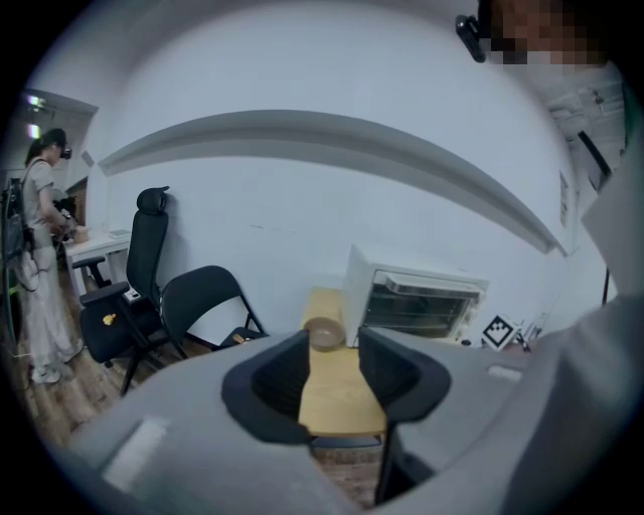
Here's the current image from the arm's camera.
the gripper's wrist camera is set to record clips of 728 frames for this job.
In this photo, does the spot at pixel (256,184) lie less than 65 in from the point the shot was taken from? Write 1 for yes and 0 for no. 1
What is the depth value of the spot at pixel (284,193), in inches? 28 in from the camera.
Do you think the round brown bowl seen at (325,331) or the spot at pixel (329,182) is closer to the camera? Looks like the round brown bowl seen at (325,331).
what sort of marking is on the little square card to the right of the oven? a black and white square marker pattern
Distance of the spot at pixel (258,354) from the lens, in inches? Roughly 3 in.
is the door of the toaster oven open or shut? the toaster oven's door is shut.
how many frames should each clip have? each clip should have 728 frames.
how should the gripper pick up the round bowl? grip it gently by the rim or sides and keep it level as you lift.
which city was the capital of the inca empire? cusco was the capital of the inca empire.
